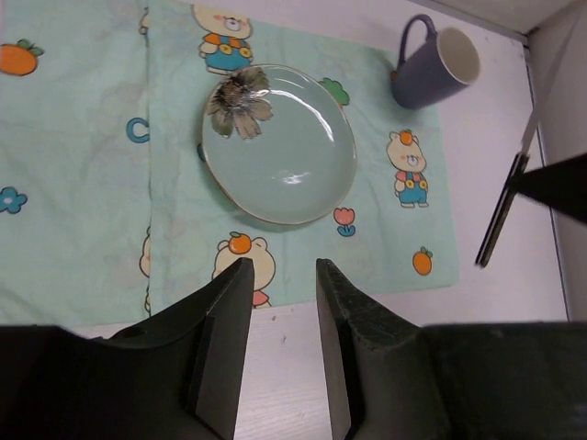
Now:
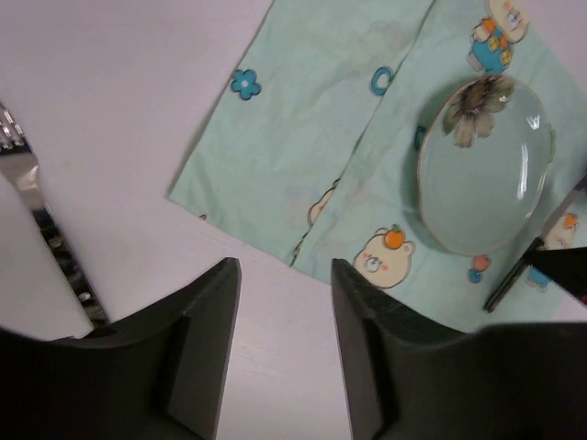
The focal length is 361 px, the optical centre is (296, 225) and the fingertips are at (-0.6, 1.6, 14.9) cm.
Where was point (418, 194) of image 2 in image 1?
[230, 196]
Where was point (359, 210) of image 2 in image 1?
[185, 240]
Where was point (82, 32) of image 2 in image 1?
out of view
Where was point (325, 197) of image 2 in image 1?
[146, 247]
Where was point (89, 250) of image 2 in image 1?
out of view
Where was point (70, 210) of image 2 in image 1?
out of view
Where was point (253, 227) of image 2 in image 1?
[91, 309]
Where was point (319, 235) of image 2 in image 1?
[161, 280]
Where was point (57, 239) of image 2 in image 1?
out of view
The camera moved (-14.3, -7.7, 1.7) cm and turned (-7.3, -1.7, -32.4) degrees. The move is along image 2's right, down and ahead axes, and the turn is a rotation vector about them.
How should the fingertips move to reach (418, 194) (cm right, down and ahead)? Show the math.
In image 1: (230, 196)
Lens distortion: small
With the camera's turn undone = (230, 196) rotated by (7.3, 1.7, 32.4) degrees = (278, 123)
Parallax in x = 278 - 418 = -140 px
Pixels from centre = 278 - 296 = -18 px
Depth = (focal length * move right - pixels from centre * move ahead) / parallax = (361 * (-14.3) - (-18) * 1.7) / (-140) = (-5162.3 - (-30.6)) / (-140) = -5131.7 / (-140) = 36.7 cm
Right of the camera = (x - centre x) * depth / focal length = (418 - 296) * 36.7 / 361 = 12.4 cm
Down from the camera = (y - centre y) * depth / focal length = (194 - 225) * 36.7 / 361 = -3.2 cm
Offset = (right, down, depth) - fingertips = (12.4, -3.2, 36.7) - (-0.6, 1.6, 14.9) = (13.0, -4.8, 21.8) cm
Would the fingertips close on that exact spot? no
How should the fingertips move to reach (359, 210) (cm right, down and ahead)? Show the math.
In image 1: (185, 240)
Lens distortion: small
With the camera's turn undone = (185, 240) rotated by (7.3, 1.7, 32.4) degrees = (217, 137)
Parallax in x = 217 - 359 = -142 px
Pixels from centre = 217 - 296 = -79 px
Depth = (focal length * move right - pixels from centre * move ahead) / parallax = (361 * (-14.3) - (-79) * 1.7) / (-142) = (-5162.3 - (-134.3)) / (-142) = -5028 / (-142) = 35.4 cm
Right of the camera = (x - centre x) * depth / focal length = (359 - 296) * 35.4 / 361 = 6.2 cm
Down from the camera = (y - centre y) * depth / focal length = (210 - 225) * 35.4 / 361 = -1.5 cm
Offset = (right, down, depth) - fingertips = (6.2, -1.5, 35.4) - (-0.6, 1.6, 14.9) = (6.8, -3.1, 20.5) cm
Would the fingertips close on that exact spot? no
